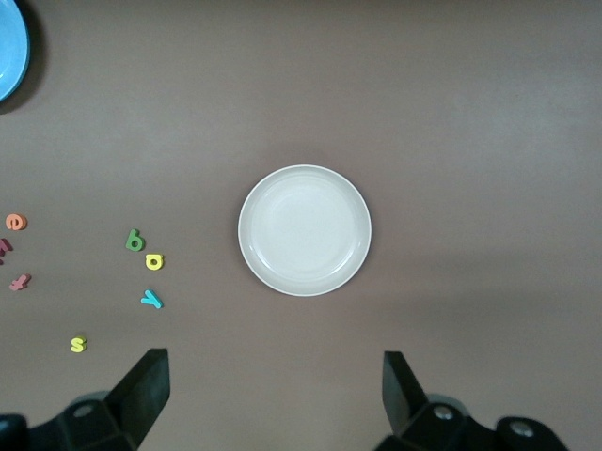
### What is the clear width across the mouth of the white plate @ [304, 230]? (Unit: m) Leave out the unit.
0.19

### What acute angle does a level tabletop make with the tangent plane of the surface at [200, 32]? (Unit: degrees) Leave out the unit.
0

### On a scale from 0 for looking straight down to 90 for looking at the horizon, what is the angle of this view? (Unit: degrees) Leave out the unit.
7

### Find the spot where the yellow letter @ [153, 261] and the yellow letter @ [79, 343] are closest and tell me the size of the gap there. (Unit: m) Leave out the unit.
0.16

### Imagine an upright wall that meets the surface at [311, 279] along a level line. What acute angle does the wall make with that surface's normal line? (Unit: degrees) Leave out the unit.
23

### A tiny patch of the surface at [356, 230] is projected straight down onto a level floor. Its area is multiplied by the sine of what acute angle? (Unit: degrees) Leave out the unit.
63

